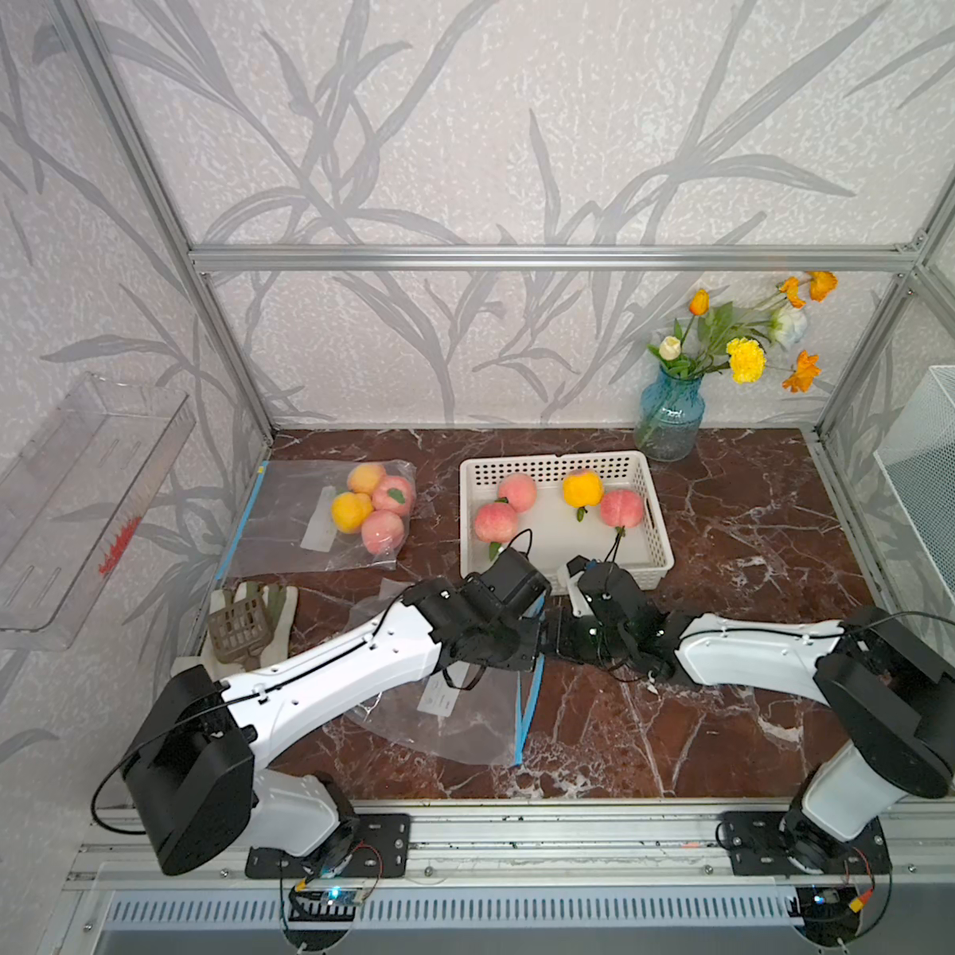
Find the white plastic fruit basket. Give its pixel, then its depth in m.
(553, 509), 1.103 m
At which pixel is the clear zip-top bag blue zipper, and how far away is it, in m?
(302, 515), 1.087 m
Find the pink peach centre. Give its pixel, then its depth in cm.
(493, 522), 100.0 cm
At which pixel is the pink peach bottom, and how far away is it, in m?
(393, 493), 1.044 m
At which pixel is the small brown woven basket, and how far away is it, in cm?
(240, 633), 91.7 cm
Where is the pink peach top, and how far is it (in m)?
(520, 492), 1.055 m
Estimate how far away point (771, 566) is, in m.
1.025
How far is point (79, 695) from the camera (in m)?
0.757
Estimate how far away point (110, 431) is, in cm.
81.4
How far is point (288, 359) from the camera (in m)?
1.135
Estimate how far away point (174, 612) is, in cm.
96.0
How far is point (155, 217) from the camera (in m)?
0.886
